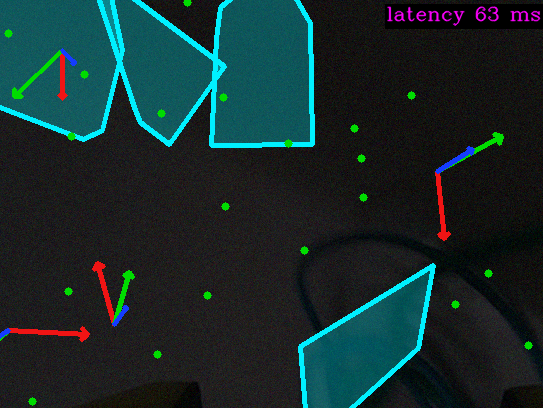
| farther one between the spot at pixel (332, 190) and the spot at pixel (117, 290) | the spot at pixel (117, 290) |
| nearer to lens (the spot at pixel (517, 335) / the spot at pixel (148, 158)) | the spot at pixel (517, 335) |
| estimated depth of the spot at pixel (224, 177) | 0.14m |
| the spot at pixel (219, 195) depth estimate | 0.14m |
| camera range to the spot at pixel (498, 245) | 0.10m |
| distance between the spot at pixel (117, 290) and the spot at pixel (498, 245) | 0.10m |
